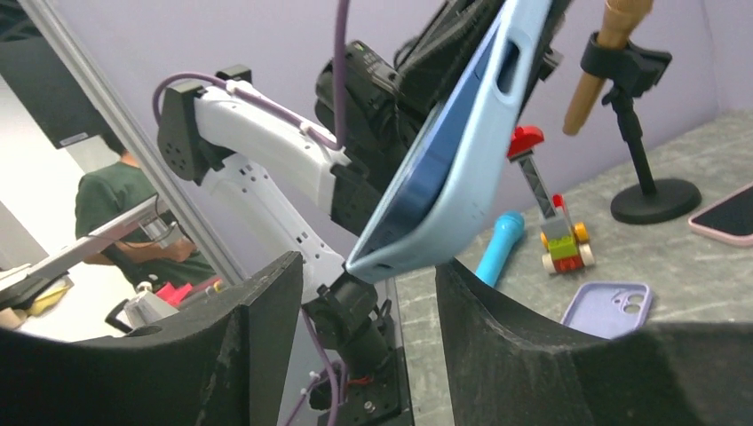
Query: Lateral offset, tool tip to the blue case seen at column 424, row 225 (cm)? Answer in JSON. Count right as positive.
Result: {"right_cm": 1.5}
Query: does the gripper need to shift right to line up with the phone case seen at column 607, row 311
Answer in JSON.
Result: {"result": true}
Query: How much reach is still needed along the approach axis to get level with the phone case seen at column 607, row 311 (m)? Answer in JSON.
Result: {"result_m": 0.108}
